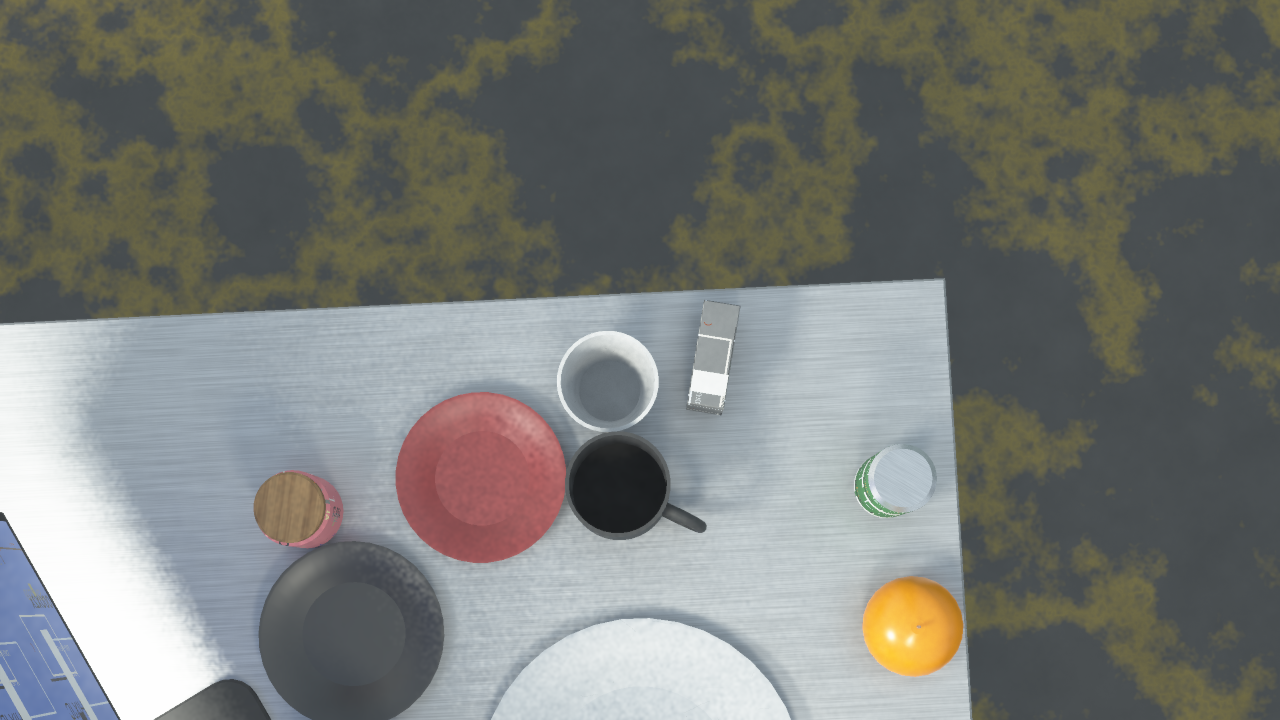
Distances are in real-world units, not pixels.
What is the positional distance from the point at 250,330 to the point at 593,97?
747mm

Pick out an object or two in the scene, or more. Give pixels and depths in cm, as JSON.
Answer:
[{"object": "jar", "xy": [298, 509], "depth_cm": 179.8}, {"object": "plate", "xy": [351, 633], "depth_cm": 188.7}]

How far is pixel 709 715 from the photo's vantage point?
1.88 m

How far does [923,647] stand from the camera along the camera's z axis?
5.960ft

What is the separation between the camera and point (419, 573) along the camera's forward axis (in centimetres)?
187.6

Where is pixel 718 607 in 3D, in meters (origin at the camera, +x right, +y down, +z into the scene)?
(0.065, 0.204, 1.892)

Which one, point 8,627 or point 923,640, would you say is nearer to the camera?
point 8,627

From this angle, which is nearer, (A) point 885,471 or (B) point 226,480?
(A) point 885,471

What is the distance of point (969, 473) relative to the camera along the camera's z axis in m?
2.51

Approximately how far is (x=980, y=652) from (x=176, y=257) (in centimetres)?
98.3

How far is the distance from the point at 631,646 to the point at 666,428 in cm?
18.2

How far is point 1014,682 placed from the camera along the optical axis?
2.49 metres

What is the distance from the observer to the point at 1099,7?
101.04 inches

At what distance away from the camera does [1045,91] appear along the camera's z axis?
8.389 ft

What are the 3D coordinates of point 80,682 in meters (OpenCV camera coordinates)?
(-0.418, 0.241, 1.718)

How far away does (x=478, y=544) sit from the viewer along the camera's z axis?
1.89 metres

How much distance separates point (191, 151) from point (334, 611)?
83.4 cm

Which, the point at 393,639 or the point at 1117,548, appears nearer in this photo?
the point at 393,639
